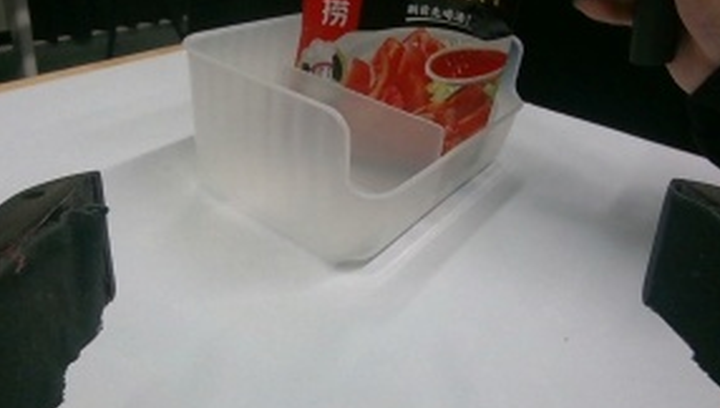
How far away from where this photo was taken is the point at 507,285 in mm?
314

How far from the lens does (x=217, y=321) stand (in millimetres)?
255

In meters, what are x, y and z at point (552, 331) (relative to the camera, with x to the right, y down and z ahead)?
(0.098, 0.065, 0.288)

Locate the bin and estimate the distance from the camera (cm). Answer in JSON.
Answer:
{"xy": [348, 157], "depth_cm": 25.3}

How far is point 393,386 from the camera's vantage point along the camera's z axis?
241 millimetres

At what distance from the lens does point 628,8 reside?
331 millimetres

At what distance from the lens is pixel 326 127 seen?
24.9 cm

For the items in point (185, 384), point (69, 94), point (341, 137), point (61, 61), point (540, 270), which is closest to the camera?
point (185, 384)

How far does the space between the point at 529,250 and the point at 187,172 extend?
226 mm

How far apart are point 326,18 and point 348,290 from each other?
0.186m

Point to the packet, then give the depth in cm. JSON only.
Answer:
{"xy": [411, 13], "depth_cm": 35.1}

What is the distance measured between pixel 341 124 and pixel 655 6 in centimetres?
20.3

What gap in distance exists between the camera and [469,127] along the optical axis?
1.240 feet

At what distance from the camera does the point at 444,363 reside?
257 millimetres

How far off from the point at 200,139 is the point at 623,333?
0.256 meters

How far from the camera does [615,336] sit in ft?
0.961

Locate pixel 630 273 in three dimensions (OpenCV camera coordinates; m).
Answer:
(0.164, 0.042, 0.343)

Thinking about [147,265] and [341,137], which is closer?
[341,137]

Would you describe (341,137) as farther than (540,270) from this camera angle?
No
